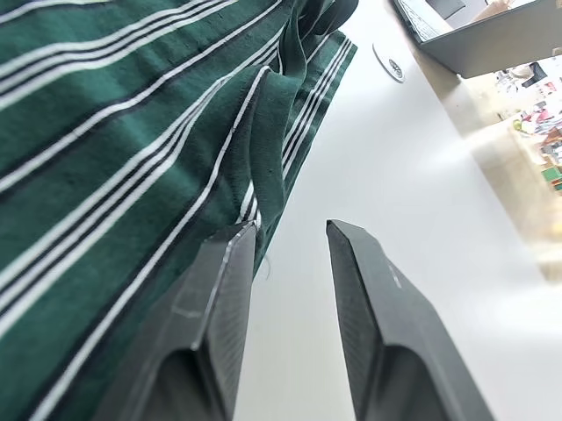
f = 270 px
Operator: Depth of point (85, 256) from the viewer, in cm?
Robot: 8.4 cm
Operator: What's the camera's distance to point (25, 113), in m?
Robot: 0.083 m
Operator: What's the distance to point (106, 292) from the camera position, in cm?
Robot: 8.4 cm
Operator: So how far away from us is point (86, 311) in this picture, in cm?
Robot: 8.0 cm
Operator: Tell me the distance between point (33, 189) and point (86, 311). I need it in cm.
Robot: 4.1 cm
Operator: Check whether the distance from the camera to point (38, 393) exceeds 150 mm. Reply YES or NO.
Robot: NO
